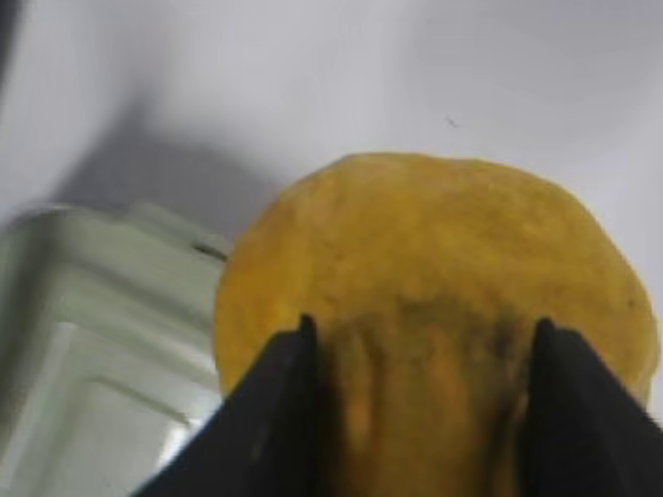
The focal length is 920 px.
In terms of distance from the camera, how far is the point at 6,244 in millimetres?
281

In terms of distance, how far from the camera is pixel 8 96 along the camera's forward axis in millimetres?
283

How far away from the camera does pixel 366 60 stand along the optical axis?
26.9 cm

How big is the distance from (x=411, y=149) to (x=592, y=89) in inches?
2.23

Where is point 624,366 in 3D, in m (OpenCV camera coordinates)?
(0.043, 0.017, 0.133)

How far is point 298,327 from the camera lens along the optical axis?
5.01 inches

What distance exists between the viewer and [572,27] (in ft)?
0.85

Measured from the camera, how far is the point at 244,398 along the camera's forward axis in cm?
10.0

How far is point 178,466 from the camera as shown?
0.293 feet

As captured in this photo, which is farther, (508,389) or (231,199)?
(231,199)

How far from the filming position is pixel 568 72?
0.863 ft

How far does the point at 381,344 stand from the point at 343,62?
0.17 m

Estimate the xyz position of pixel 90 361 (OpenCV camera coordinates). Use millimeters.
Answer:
(-71, 33, 286)

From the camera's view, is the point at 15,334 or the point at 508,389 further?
the point at 15,334

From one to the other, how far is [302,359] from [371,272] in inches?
0.69

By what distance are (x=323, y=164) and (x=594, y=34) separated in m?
0.09

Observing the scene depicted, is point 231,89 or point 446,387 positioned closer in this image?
point 446,387

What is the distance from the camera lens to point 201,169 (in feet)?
0.92

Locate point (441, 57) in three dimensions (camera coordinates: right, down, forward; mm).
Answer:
(32, -56, 266)

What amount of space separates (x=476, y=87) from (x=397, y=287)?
0.528 feet

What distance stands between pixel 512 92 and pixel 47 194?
0.14 meters
